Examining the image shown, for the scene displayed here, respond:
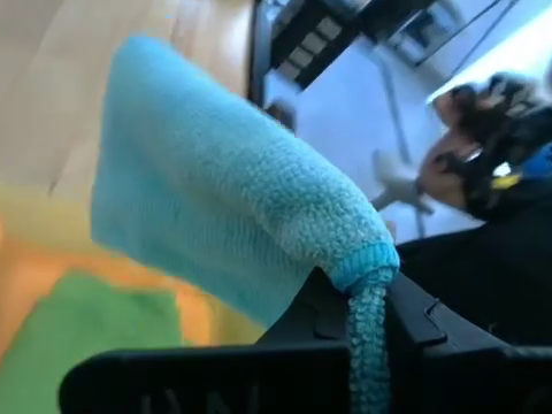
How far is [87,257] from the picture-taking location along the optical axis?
275 millimetres

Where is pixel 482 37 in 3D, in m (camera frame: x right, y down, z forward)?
(1.734, -1.430, 2.957)

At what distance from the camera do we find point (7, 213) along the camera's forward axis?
26.0cm

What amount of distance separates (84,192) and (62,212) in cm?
2.2

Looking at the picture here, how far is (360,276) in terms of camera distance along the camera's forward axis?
0.08 metres

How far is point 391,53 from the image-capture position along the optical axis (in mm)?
3496

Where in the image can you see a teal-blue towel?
[221,219]

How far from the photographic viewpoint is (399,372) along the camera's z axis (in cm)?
5.9

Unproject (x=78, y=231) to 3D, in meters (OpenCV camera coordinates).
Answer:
(-0.140, 0.018, 0.281)

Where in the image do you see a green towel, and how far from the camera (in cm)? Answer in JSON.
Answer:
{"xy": [71, 334], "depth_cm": 22.3}

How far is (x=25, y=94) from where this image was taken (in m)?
0.30

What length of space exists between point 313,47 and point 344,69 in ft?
6.88

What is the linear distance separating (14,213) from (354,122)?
2344 millimetres

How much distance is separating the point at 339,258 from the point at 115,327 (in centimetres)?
19.4

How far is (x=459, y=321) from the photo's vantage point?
6.4 centimetres

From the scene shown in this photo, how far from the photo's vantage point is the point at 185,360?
1.42 inches

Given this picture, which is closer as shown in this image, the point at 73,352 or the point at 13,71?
the point at 73,352

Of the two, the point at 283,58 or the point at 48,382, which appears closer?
the point at 48,382

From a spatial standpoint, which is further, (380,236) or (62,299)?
(62,299)
